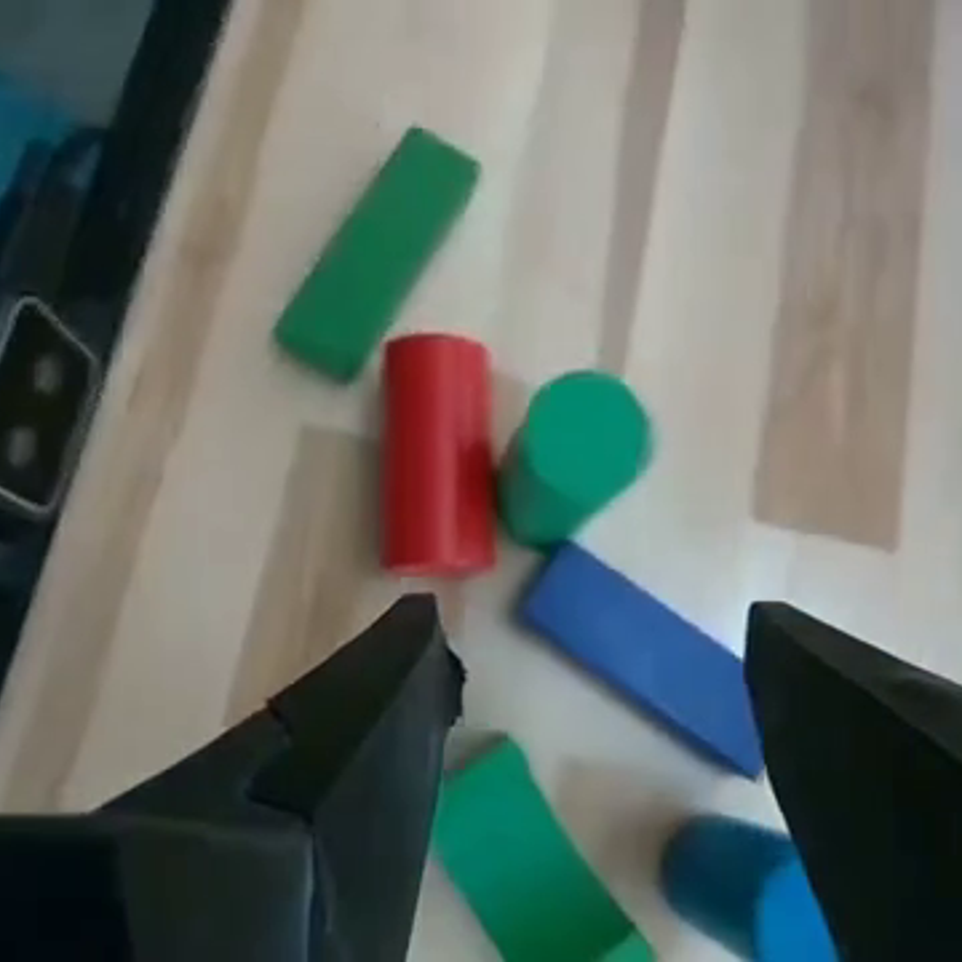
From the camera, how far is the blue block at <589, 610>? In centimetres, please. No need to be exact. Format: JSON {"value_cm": 22}
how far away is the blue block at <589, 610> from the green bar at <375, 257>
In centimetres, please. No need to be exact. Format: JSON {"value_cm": 11}
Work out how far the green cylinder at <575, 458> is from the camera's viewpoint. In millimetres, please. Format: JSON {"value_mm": 187}
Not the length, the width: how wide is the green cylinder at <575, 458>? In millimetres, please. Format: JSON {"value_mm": 26}
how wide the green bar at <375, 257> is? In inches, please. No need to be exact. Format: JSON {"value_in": 1}
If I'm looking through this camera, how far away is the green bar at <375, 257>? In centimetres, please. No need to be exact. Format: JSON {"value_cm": 24}
